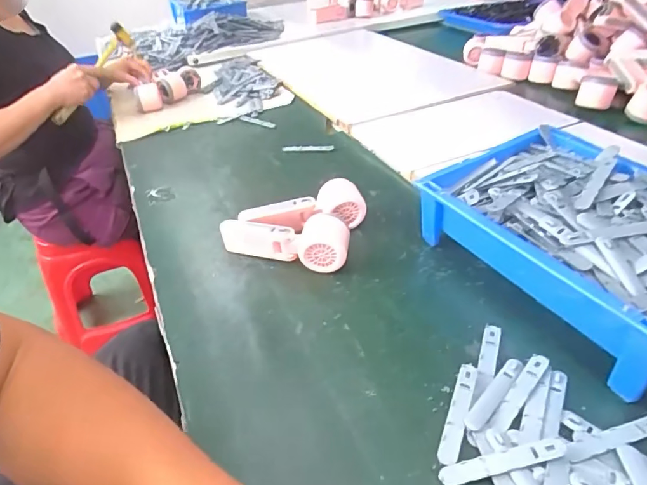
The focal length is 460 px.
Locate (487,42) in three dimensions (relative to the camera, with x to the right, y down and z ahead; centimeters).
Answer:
(39.0, -47.8, 112.2)

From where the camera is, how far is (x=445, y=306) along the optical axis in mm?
511

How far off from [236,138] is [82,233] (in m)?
0.482

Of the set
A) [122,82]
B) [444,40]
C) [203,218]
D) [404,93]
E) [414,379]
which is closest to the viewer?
[414,379]

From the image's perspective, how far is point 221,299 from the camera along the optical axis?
0.535 meters

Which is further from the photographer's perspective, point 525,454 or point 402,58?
point 402,58

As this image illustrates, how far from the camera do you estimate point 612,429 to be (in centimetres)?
38.4

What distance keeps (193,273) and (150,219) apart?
0.175 metres

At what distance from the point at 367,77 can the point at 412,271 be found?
953mm

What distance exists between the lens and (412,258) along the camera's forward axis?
1.899 ft

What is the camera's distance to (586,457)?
1.192 feet

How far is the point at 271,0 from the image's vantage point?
6.240ft

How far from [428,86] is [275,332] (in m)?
0.990

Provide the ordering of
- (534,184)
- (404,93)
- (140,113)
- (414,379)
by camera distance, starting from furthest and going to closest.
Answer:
(404,93), (140,113), (534,184), (414,379)

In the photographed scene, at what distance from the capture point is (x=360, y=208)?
2.025 feet

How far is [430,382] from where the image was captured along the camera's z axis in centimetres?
43.0

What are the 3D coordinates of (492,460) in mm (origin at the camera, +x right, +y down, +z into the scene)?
(129, 168, 361)

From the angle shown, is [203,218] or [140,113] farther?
[140,113]

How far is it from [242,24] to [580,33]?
0.969 meters

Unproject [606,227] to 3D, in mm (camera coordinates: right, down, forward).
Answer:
(275, -15, 467)

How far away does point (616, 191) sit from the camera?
501 millimetres

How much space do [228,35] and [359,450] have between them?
1.373 metres
